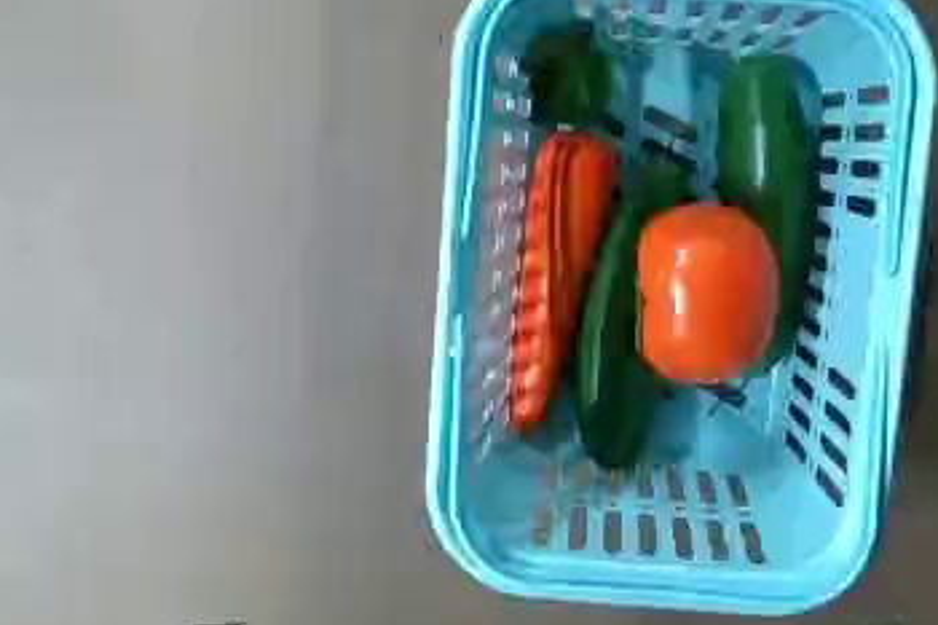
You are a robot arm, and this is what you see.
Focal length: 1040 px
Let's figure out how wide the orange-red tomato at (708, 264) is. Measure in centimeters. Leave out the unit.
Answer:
6.5
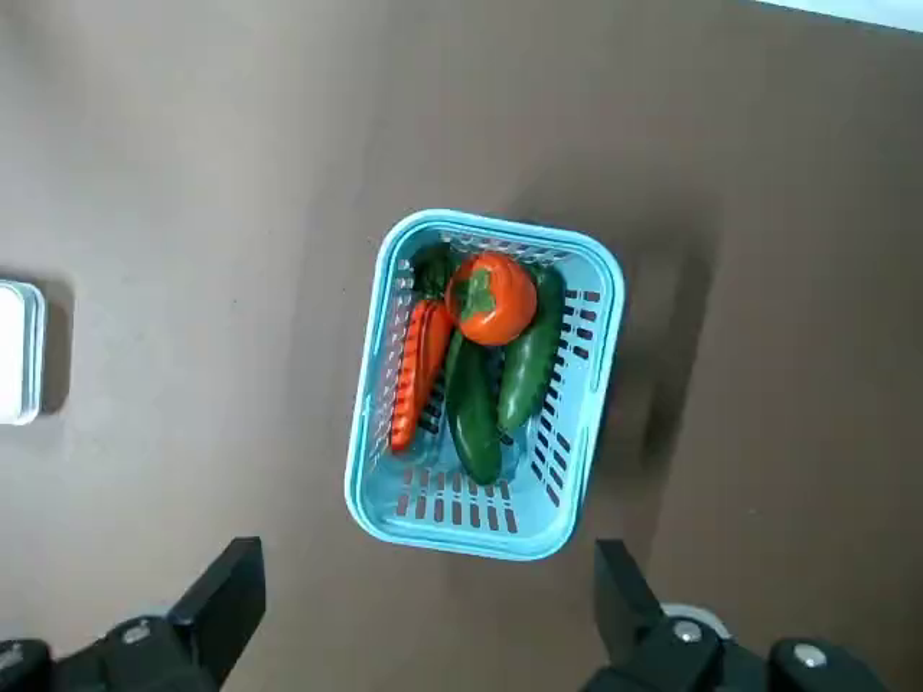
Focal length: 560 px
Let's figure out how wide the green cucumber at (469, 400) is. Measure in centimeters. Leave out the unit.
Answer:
5.1
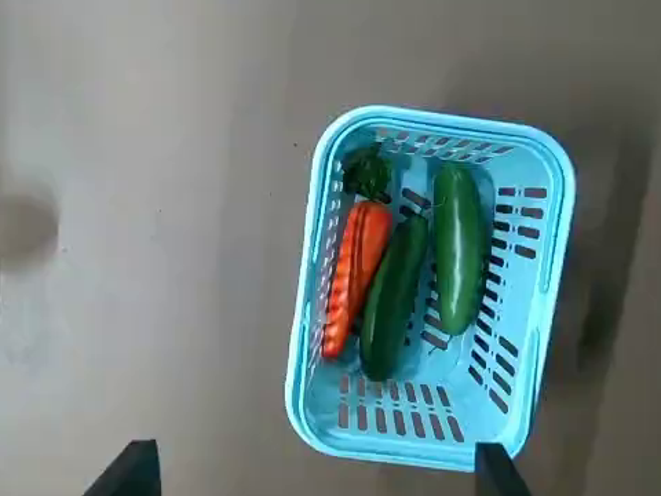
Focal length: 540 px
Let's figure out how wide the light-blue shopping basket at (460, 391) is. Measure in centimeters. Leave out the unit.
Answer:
20.0
